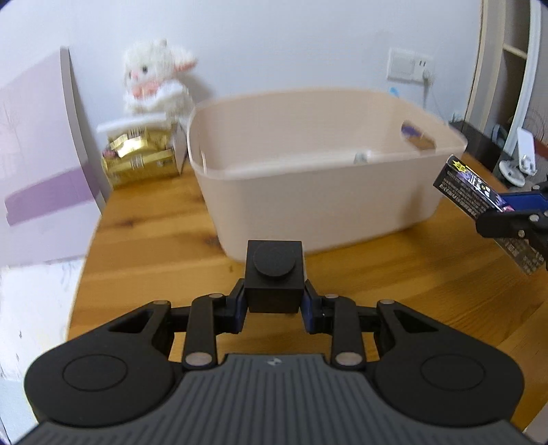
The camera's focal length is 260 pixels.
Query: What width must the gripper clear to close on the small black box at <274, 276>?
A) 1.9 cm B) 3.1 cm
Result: B)
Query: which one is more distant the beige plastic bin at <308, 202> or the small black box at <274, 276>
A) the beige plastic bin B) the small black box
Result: A)
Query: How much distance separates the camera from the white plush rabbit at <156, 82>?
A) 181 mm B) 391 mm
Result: B)
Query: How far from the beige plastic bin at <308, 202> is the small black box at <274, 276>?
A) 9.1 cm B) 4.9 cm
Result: A)
